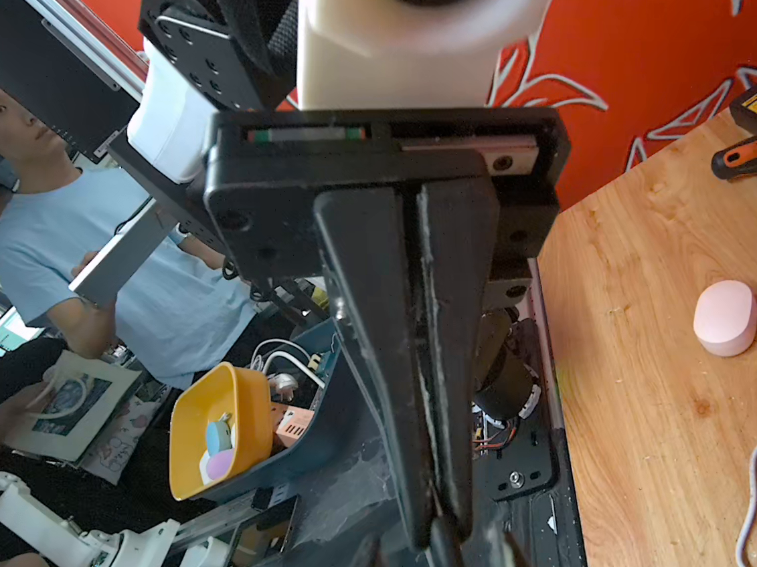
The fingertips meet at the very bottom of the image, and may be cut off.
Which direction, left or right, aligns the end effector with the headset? right
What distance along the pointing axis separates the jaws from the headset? 0.253 meters
